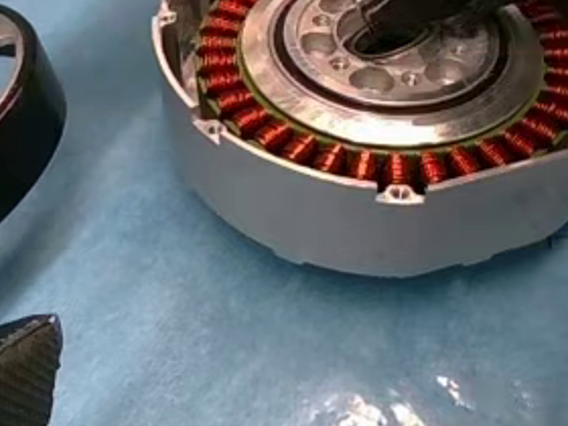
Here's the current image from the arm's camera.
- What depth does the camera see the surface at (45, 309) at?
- 0.154 m
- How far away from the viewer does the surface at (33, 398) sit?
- 0.093 m
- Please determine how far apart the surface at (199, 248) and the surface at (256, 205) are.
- 0.026 m
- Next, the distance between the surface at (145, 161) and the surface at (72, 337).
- 0.046 m
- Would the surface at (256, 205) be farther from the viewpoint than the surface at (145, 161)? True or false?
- False
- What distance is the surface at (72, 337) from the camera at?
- 0.151 m
